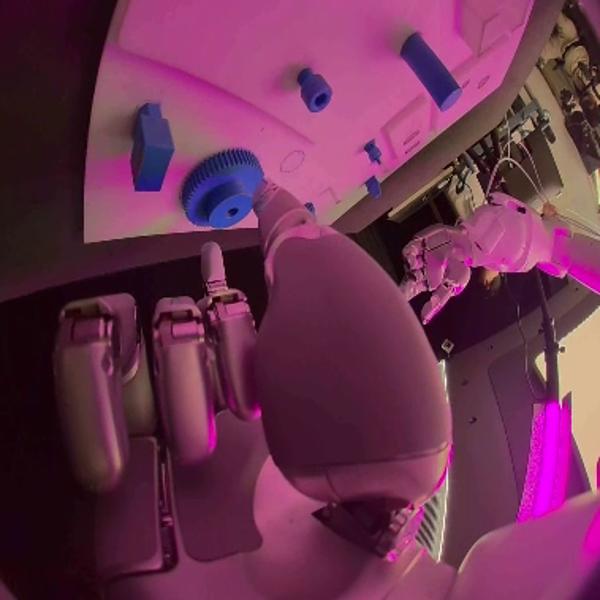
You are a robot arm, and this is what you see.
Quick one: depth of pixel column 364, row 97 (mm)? 132
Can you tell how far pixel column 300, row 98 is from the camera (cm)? 10.8
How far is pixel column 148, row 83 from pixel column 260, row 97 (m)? 0.059
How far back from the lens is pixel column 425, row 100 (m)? 0.163
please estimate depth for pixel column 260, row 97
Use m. 0.093
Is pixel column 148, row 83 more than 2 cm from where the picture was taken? Yes
